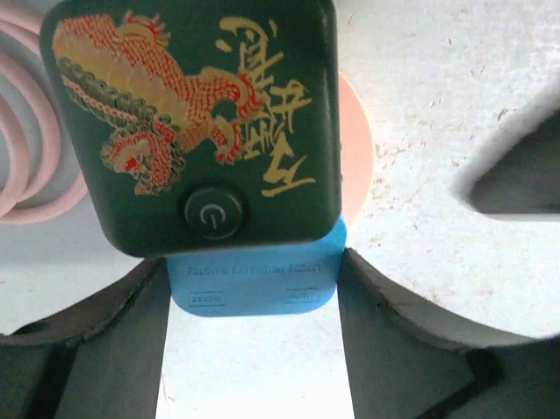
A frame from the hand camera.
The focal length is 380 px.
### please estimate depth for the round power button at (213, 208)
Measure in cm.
That's 7.9 cm.

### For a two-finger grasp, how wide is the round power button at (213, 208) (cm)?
I'd say 1.2 cm.

